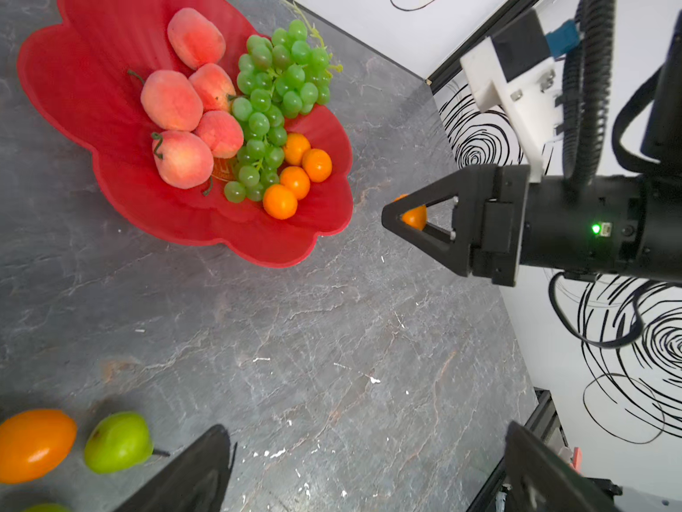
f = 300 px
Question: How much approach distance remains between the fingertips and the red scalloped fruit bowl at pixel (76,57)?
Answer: Approx. 17.7 cm

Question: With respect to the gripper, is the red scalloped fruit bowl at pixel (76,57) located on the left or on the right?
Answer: Left

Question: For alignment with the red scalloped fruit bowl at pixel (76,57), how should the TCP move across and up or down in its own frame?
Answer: 19.8 cm to the left, 11.6 cm up

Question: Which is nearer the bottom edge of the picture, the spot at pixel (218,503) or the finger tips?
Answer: The spot at pixel (218,503)

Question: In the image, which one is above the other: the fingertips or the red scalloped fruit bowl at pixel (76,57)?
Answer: The red scalloped fruit bowl at pixel (76,57)

